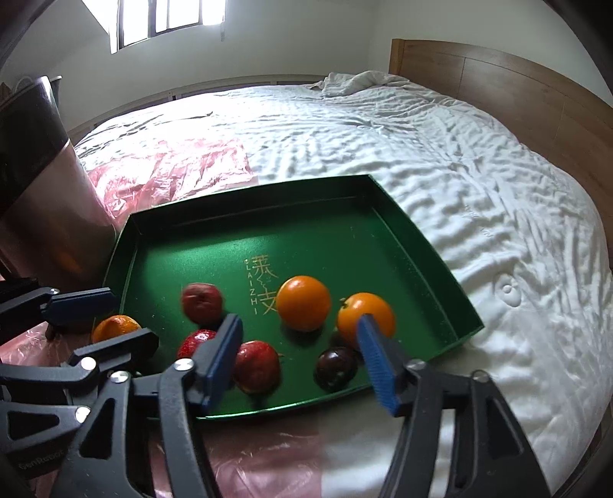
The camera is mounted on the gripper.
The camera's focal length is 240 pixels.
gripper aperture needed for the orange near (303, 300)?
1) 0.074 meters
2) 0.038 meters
2)

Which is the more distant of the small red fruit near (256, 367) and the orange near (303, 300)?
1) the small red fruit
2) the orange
2)

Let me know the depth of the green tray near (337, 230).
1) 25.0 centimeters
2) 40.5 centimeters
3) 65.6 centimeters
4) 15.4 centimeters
1)

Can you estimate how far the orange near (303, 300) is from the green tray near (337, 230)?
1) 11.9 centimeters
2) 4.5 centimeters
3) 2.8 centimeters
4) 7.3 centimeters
1)

